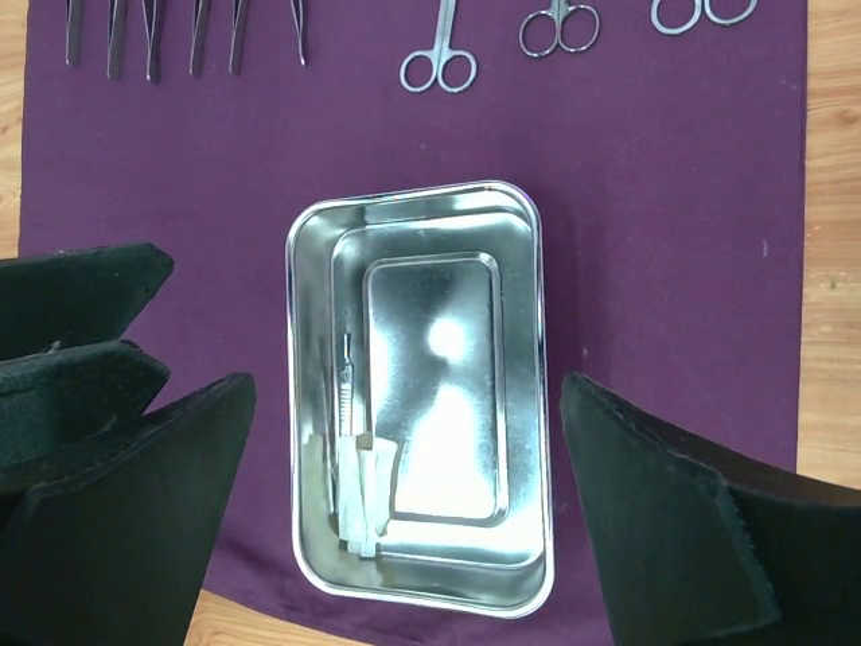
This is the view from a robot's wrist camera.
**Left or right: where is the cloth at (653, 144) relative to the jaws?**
Right, judging by the image.

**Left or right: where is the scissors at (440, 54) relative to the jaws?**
Right, judging by the image.

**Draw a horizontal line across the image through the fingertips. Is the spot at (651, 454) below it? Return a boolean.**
True.

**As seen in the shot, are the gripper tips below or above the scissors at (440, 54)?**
The gripper tips appear below the scissors at (440, 54) in the shot.

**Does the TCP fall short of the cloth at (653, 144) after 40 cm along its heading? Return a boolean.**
false

